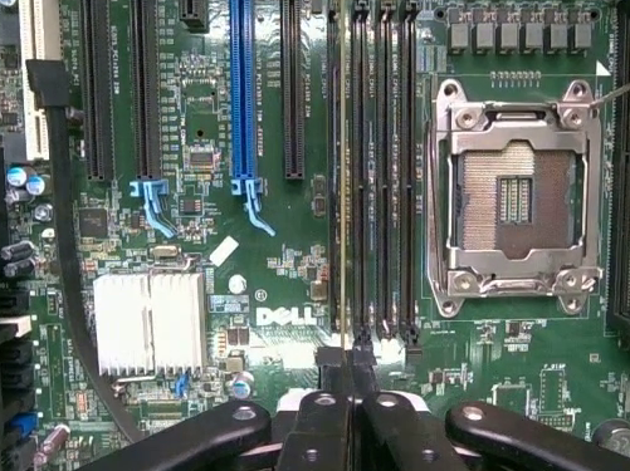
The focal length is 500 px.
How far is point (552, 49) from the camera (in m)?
0.208
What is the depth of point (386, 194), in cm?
21.4
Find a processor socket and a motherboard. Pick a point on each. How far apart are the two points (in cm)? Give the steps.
Processor socket: pixel (512, 167), depth ~ 21.3 cm
Motherboard: pixel (343, 140), depth ~ 21.2 cm
Difference in the image plane ~ 7.4 cm
Depth difference = 21.3 - 21.2 = 0.1 cm
Total distance = sqrt(difference in the image plane**2 + depth difference**2) = sqrt(7.4**2 + 0.1**2) = 7.4 cm
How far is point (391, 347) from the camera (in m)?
0.205
